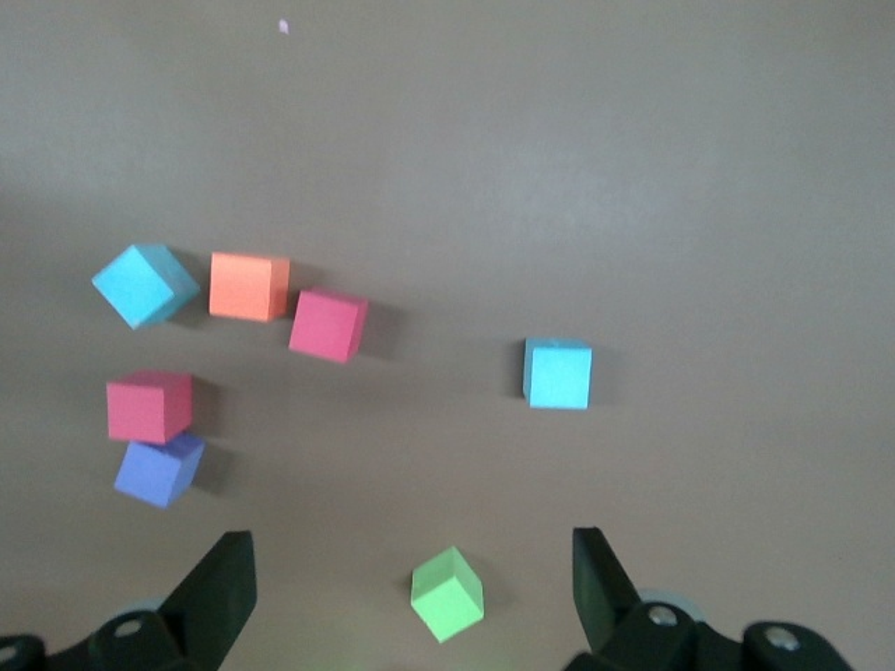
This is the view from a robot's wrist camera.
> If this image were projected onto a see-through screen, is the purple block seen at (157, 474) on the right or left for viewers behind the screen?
Right
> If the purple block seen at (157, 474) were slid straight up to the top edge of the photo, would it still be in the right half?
No
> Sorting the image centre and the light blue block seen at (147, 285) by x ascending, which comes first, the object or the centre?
The object
